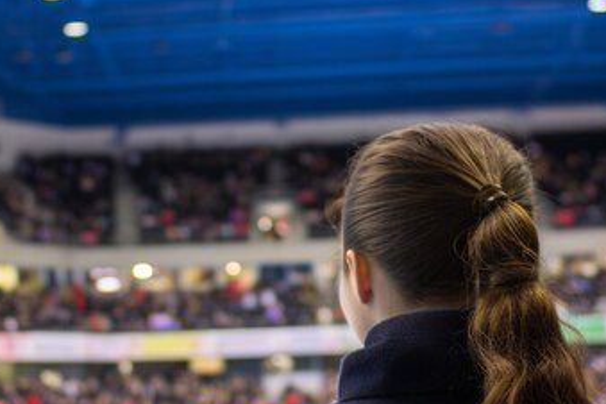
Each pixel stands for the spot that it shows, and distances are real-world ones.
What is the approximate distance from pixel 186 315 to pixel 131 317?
5.30 ft

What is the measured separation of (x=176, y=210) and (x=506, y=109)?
36.3 ft

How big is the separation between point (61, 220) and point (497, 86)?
13957 mm

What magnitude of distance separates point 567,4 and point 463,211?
32.3m

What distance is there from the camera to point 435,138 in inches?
74.8

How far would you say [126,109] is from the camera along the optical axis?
4616 cm

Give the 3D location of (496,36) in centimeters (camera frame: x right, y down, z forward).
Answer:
(488, -418, 3720)

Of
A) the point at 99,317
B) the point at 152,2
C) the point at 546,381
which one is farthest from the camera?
the point at 99,317

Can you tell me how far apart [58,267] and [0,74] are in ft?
24.2

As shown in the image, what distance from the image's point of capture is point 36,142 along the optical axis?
154 ft

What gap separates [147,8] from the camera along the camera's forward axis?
33170mm

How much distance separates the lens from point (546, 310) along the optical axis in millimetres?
1844

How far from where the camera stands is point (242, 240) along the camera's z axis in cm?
4647

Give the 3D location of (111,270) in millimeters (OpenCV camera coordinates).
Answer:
(-5900, 2125, 45705)

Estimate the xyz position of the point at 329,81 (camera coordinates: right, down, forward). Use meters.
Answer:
(0.78, -3.51, 42.95)

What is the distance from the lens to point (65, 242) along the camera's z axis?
4529 cm

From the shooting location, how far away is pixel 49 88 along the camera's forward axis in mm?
42116

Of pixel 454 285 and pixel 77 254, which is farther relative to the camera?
pixel 77 254

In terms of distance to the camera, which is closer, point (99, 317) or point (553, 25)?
point (553, 25)

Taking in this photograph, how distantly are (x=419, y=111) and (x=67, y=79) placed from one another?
1144 centimetres

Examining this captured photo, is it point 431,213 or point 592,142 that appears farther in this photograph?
point 592,142

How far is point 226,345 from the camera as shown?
141ft

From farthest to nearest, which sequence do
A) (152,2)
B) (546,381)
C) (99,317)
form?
1. (99,317)
2. (152,2)
3. (546,381)
